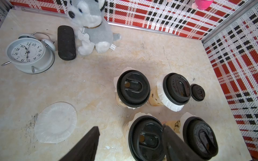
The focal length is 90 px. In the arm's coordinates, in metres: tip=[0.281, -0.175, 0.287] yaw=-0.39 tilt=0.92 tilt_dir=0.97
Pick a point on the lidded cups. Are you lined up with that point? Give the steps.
Lidded cups: pixel (133, 87)
Going straight down, the gripper lands at: (110, 125)
Gap right in the picture ≈ 0.033 m
Gap up in the picture ≈ 0.081 m
Picture right, in the arm's axes = (cos(yaw), sin(yaw)) = (cos(-0.39), sin(-0.39)) = (0.925, -0.380)
Picture up, in the arm's axes = (-sin(yaw), cos(yaw)) = (0.380, 0.925)
Move = gap right × picture right + gap up × picture up = 0.033 × (0.925, -0.380) + 0.081 × (0.380, 0.925) = (0.061, 0.062) m
Target = tip + move = (0.281, -0.175) + (0.061, 0.062) = (0.342, -0.113) m
Length of the move = √(0.061² + 0.062²) = 0.087 m
Lined up (within 0.02 m)? 0.087 ≥ 0.02, so no
